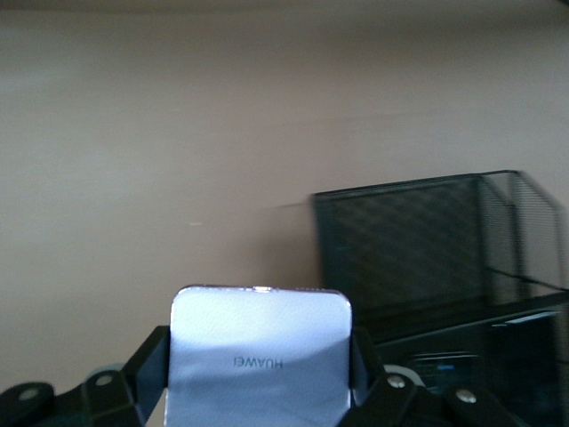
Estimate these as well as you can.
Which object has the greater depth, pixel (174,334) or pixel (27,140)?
Pixel (27,140).
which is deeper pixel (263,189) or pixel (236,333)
Pixel (263,189) is further.
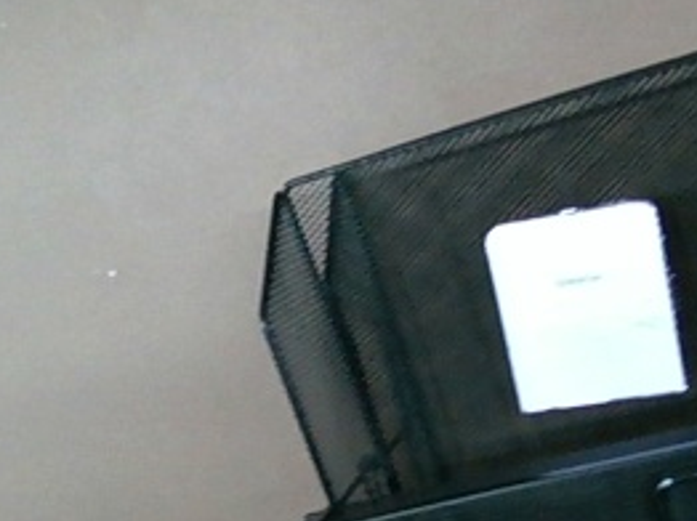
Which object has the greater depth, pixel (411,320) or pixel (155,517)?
Pixel (155,517).
